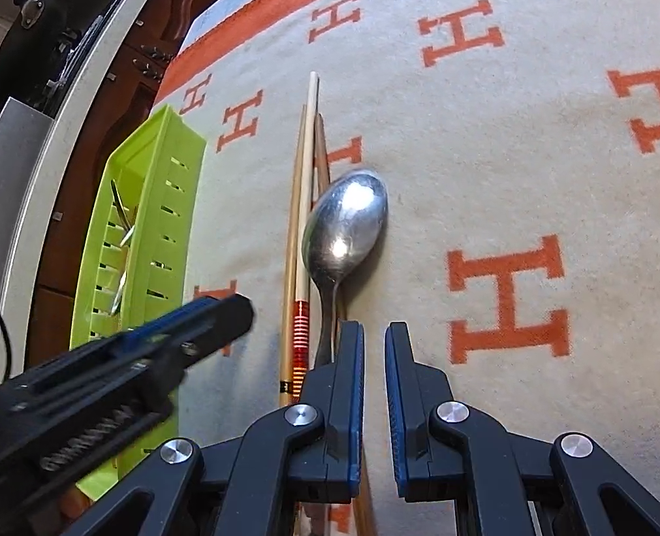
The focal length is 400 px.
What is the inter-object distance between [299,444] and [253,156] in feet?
0.724

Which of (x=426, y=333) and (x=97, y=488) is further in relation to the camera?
(x=97, y=488)

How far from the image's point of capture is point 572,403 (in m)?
0.114

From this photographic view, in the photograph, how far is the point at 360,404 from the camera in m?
0.086

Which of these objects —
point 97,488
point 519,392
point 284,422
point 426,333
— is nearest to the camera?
point 284,422

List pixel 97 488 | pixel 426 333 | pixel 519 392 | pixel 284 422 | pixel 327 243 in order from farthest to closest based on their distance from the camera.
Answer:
pixel 97 488
pixel 327 243
pixel 426 333
pixel 519 392
pixel 284 422

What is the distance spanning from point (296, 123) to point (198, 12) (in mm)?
652

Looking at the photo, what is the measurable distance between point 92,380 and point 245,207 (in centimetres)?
15.9

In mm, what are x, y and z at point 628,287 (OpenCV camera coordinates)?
(102, 9, 110)

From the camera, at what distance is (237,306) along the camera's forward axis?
17.3 centimetres

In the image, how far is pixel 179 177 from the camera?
0.932 ft

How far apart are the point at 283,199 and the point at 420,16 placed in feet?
0.462

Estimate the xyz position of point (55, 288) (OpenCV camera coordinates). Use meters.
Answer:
(-0.356, 0.034, 0.429)

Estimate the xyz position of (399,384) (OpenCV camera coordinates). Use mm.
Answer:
(16, 28, 91)

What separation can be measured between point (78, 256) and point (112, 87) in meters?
0.269

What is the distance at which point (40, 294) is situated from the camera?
410mm

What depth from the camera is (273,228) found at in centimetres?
22.7

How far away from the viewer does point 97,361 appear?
0.160 m

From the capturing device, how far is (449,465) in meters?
0.070

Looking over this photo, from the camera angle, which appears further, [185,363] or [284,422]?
[185,363]

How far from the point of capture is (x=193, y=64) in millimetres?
399

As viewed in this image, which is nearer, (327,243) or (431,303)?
(431,303)
